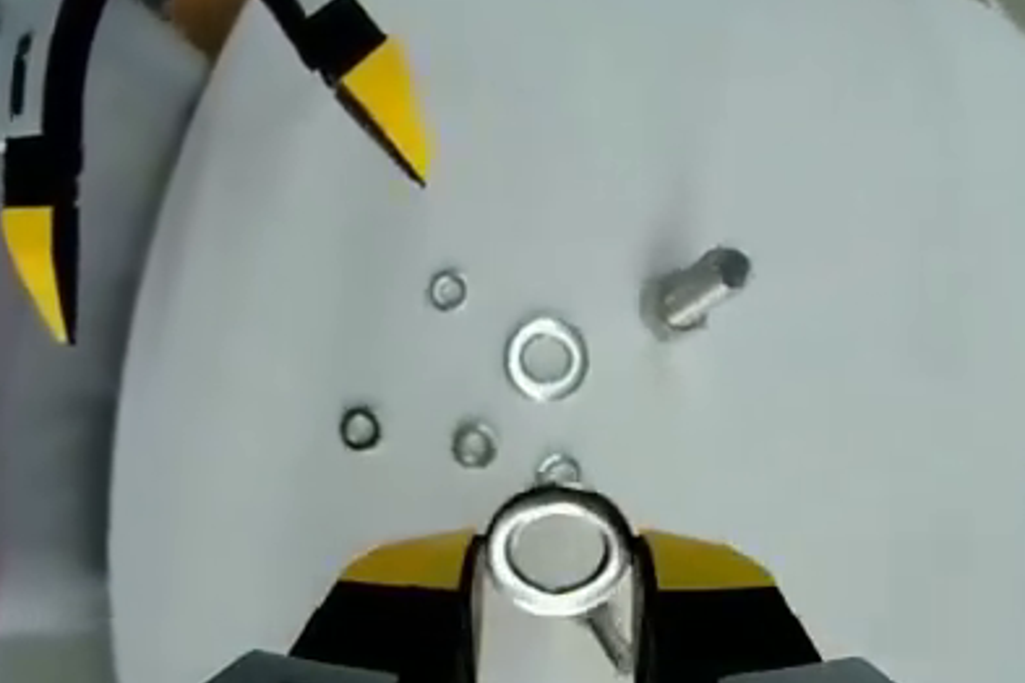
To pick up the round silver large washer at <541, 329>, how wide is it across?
3.4 cm.

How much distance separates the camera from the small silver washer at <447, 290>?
24.3 cm.

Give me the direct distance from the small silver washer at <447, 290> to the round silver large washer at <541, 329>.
4.5 cm.

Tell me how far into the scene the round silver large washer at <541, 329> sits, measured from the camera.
24.3 cm.

